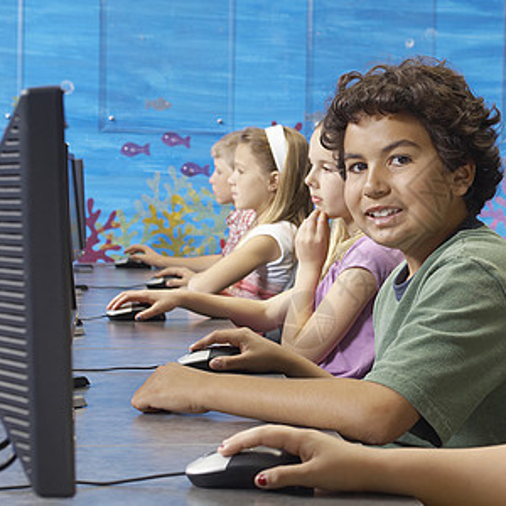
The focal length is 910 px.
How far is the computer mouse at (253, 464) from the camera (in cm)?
85.0
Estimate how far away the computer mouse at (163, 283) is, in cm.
293.2
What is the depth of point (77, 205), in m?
3.246
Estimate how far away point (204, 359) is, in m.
1.427
